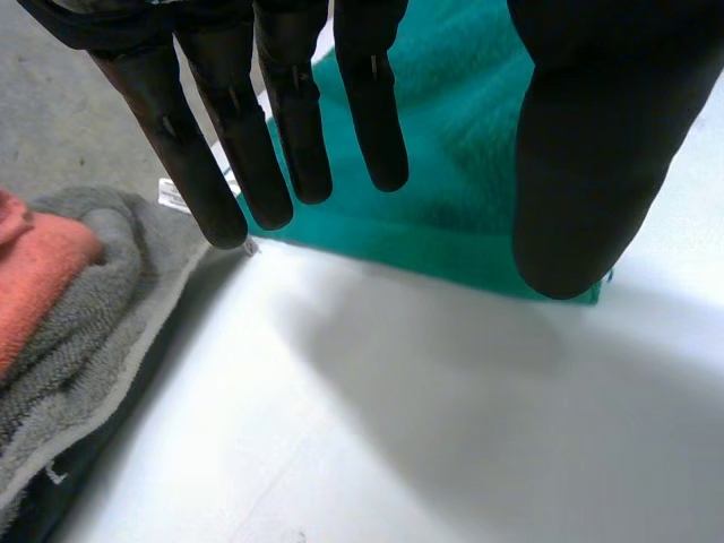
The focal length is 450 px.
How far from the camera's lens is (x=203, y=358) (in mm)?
245

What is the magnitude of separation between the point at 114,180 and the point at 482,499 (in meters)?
0.604

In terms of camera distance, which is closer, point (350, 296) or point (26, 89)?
point (350, 296)

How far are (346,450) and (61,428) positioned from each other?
135mm

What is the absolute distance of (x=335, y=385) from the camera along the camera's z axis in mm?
194

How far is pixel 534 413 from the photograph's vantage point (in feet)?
0.499

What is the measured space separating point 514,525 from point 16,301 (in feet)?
0.769

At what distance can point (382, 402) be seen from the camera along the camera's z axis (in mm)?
179

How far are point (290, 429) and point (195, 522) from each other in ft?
0.180

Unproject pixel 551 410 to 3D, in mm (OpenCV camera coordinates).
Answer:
(64, 46, 150)

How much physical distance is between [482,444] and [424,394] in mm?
29

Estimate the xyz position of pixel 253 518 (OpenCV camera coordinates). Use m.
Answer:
(-0.043, 0.097, 0.175)

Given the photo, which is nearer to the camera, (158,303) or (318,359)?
(318,359)

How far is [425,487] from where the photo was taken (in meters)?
0.153

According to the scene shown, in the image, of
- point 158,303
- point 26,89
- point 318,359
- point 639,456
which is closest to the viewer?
point 639,456

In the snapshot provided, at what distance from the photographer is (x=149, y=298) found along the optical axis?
9.96 inches

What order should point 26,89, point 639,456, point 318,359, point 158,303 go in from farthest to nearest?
point 26,89 > point 158,303 > point 318,359 > point 639,456

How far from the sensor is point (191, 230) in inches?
11.47

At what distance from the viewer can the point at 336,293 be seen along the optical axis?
0.226 metres

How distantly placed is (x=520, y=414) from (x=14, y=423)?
218mm

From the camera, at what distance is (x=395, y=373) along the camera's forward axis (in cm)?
18.5

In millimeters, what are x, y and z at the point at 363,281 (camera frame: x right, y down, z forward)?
(0, 3, 223)

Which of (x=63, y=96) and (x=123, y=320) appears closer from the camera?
(x=123, y=320)
